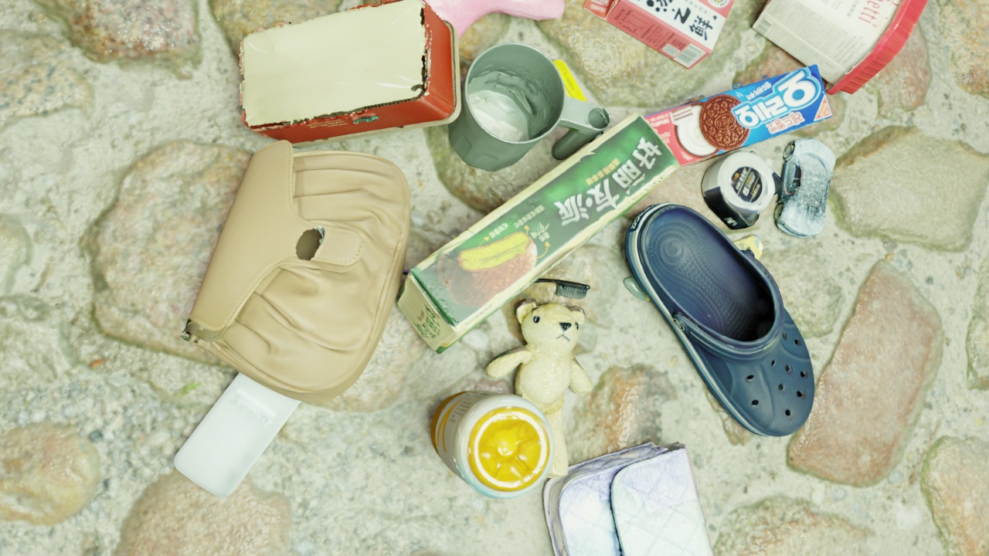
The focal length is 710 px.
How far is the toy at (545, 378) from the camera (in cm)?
61.6
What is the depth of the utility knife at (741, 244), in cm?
68.9
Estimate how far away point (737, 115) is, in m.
0.66
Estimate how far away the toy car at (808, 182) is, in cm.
71.2
